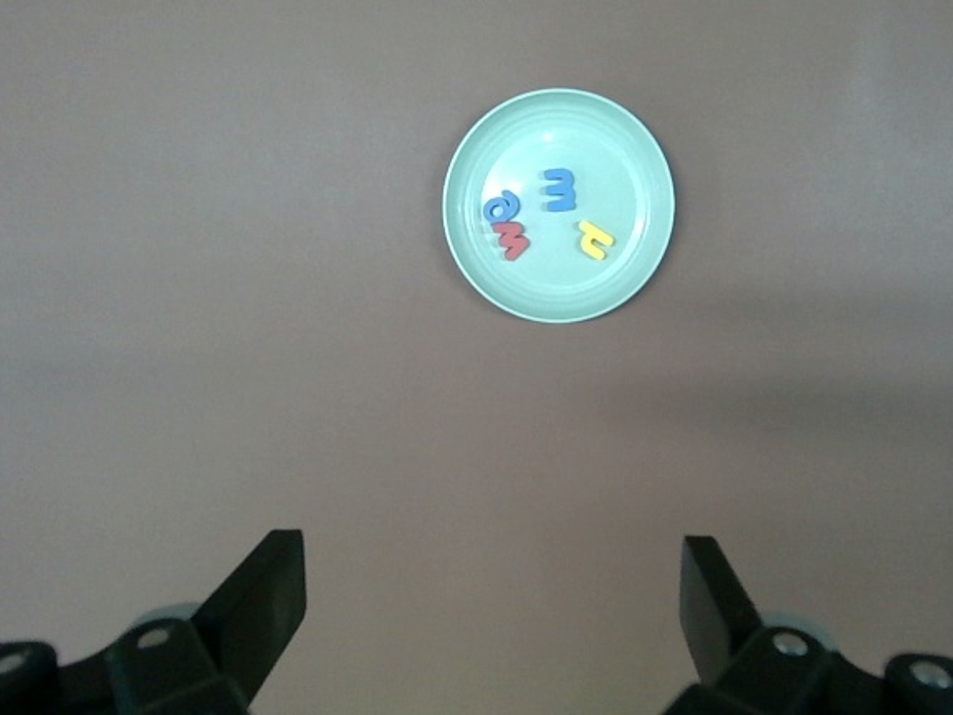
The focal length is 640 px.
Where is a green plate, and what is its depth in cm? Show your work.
Location: (560, 169)
Endpoints: (559, 90), (559, 321)
Span in the image = 321 - 90 = 231 px
Real span ≈ 19.9 cm
Depth = focal length × real span / span in the image = 640 × 19.9 / 231 = 55.1 cm
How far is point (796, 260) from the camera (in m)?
0.58
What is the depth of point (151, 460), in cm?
62.9
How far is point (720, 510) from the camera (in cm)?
61.6
